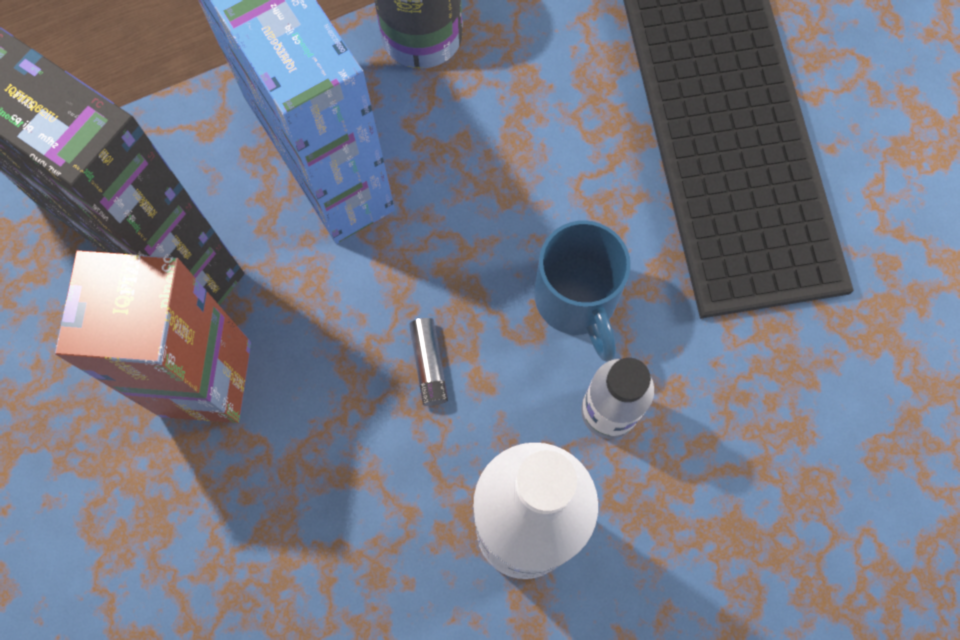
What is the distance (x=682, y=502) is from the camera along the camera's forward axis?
778 mm

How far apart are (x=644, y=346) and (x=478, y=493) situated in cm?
27.6

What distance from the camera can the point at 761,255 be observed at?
32.27 inches

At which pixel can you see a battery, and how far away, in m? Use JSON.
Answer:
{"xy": [428, 362], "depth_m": 0.791}

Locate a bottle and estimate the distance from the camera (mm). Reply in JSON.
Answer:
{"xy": [617, 397], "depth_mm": 691}

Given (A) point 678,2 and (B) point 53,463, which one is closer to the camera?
(B) point 53,463

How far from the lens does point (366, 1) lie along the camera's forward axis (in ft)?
5.707

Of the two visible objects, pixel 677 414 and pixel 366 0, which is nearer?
pixel 677 414

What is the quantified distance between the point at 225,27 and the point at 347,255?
0.784 ft

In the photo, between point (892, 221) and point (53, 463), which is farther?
point (892, 221)

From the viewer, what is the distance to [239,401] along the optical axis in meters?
0.795

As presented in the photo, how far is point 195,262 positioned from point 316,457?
183 millimetres

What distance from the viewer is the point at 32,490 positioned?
784mm

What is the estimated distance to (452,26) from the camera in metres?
0.848

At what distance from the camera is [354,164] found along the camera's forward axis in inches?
28.96

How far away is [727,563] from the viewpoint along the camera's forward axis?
2.507 ft

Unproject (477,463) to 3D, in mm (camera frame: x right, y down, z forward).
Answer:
(-2, 116, 788)

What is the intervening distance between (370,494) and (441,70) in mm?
388

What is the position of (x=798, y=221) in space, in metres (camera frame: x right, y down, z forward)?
(0.271, -0.084, 0.828)
